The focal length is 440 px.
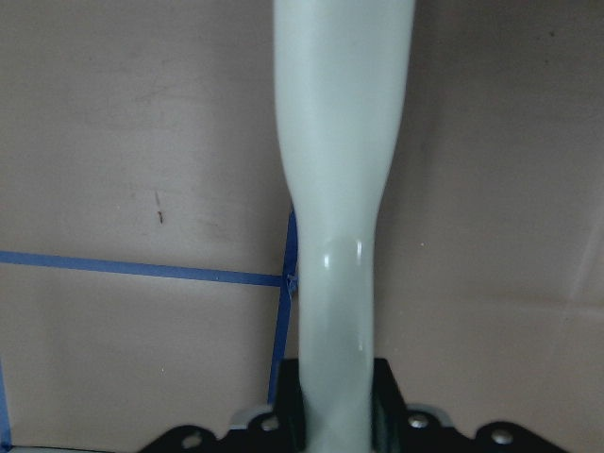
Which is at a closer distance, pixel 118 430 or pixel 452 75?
pixel 452 75

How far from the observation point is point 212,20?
0.292 meters

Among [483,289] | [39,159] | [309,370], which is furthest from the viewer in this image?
[483,289]

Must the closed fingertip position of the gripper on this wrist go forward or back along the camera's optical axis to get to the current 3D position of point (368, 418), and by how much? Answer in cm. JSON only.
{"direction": "back", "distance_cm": 2.4}

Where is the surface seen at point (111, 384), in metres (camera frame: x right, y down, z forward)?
(-0.168, 0.137, 0.382)

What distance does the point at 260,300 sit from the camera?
35.9 centimetres

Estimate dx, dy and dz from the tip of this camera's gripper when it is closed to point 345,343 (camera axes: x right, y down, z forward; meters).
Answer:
(0.000, -0.023, -0.030)

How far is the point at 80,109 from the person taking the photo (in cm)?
30.8

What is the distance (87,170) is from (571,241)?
0.377 m

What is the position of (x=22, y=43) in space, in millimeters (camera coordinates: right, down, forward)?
(-190, -125, 294)

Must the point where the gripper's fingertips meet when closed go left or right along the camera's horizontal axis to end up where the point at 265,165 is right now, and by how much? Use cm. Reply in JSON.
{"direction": "left", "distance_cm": 4.1}

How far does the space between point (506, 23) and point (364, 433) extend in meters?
0.285

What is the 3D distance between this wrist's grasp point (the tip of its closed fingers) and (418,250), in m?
0.208

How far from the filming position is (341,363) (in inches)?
5.13

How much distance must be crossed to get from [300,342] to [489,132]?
0.824ft

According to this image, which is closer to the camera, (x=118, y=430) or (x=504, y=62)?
(x=504, y=62)

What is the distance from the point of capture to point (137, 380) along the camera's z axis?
38.2 centimetres

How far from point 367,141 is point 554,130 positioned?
0.260 meters

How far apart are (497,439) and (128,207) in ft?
0.975

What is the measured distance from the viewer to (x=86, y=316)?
1.183ft

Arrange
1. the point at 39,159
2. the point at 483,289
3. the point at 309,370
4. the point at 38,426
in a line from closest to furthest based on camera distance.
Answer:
the point at 309,370 → the point at 39,159 → the point at 483,289 → the point at 38,426

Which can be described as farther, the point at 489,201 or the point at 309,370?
the point at 489,201

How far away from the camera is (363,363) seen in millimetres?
133

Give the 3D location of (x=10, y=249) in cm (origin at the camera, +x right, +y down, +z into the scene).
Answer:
(-22.9, 1.7, 34.0)

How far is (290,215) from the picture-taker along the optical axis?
337mm

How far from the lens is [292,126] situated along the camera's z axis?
0.418 feet

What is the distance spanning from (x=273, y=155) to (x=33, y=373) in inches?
11.11
